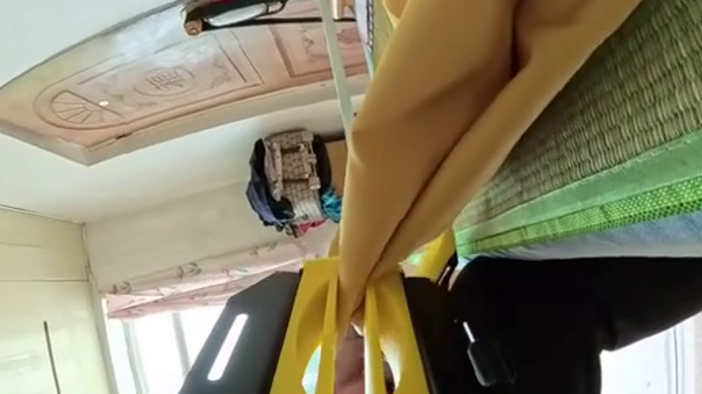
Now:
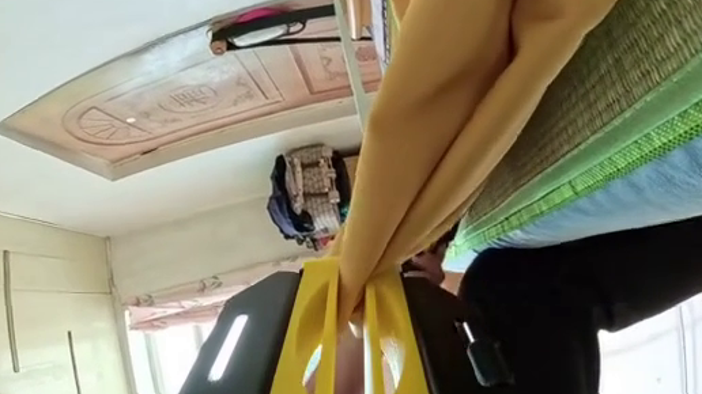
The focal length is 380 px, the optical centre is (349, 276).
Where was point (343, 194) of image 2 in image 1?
[323, 181]
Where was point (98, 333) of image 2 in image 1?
[75, 321]
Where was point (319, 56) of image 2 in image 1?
[299, 37]
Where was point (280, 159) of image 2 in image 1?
[259, 144]
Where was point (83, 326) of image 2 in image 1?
[60, 315]
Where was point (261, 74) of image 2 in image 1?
[240, 55]
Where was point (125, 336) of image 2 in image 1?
[103, 324]
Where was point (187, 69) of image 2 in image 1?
[161, 51]
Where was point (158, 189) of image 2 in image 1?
[134, 174]
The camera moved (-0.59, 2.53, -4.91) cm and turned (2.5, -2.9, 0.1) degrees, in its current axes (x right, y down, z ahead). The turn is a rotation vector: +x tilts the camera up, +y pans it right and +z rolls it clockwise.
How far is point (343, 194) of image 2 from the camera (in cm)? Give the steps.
In image 1: (323, 181)
Lens distortion: small
With the camera's turn undone = (323, 181) rotated by (-2.5, 2.9, -0.1) degrees = (342, 199)
Shift in y = 199 - 194 = 5 px, too small to triangulate
Depth by eye ~ 258.9 cm
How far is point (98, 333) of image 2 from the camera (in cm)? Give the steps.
In image 1: (75, 321)
Lens distortion: too large to triangulate
Depth by eye ~ 341.3 cm
